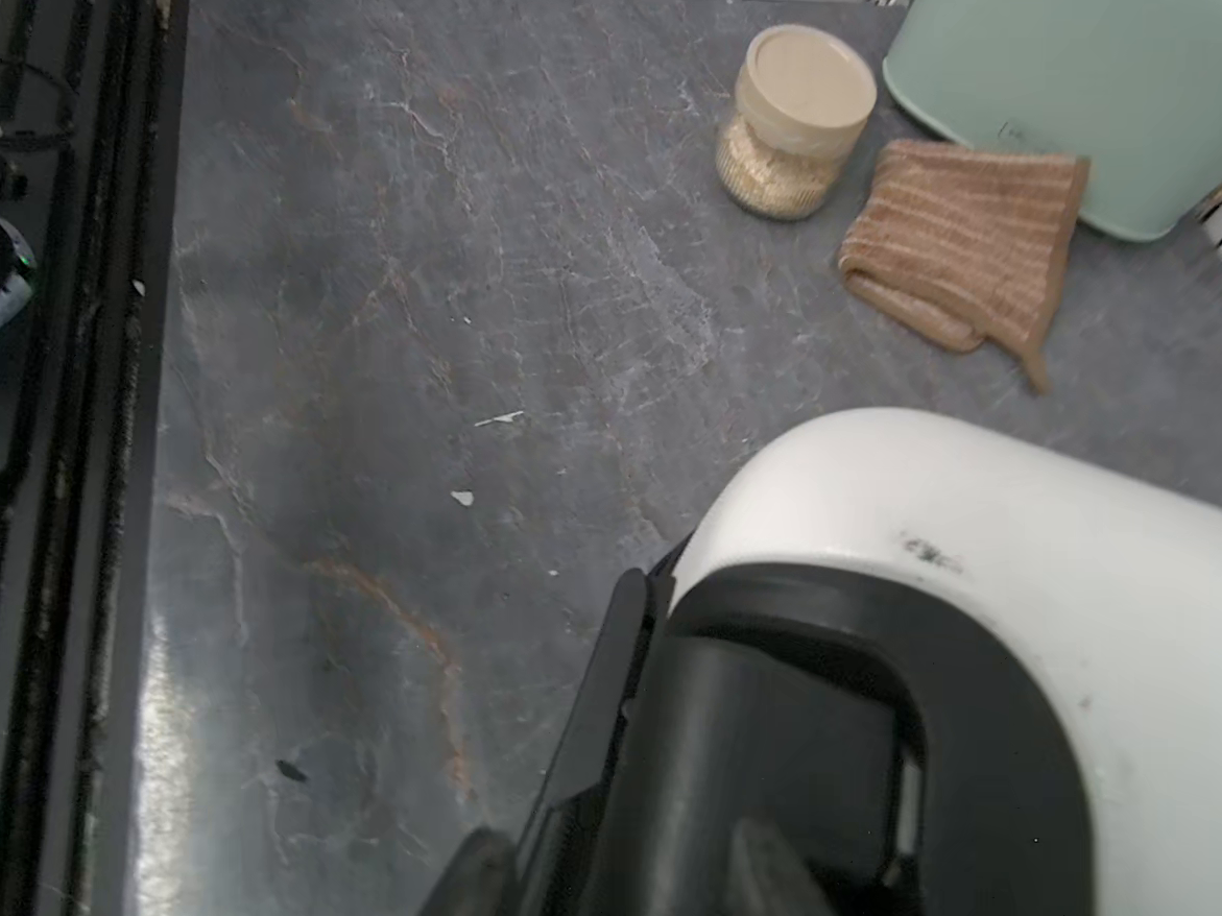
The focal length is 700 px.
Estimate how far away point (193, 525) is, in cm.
31.5
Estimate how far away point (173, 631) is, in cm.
29.6
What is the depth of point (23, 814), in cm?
26.7
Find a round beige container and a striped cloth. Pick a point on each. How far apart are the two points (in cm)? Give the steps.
Round beige container: pixel (805, 95), depth ≈ 39.9 cm
Striped cloth: pixel (951, 257), depth ≈ 44.0 cm
Difference across the image ≈ 12.7 cm
Depth difference = 44.0 − 39.9 = 4.1 cm
Total distance = √(difference across the image² + depth difference²) = √(12.7² + 4.1²) = 13.3 cm
